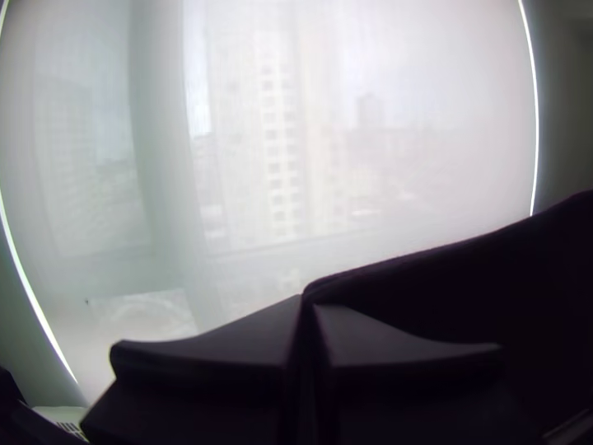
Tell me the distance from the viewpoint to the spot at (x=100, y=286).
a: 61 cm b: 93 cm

a

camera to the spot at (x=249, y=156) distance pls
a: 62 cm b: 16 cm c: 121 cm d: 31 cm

a

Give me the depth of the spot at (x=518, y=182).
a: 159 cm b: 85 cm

b

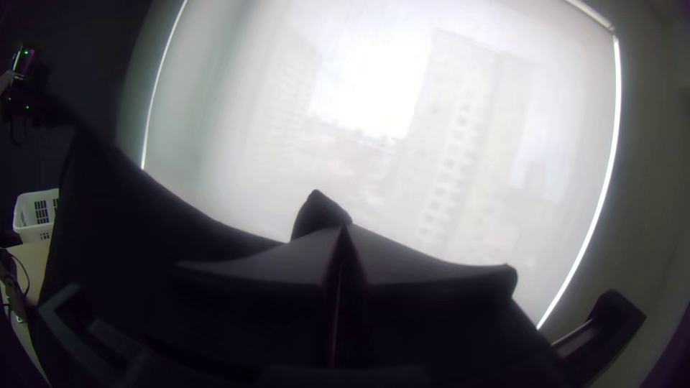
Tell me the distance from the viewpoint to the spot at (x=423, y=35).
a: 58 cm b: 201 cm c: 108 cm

a

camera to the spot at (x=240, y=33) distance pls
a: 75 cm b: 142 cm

a

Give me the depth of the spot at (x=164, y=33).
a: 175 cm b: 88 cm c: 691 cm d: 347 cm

b

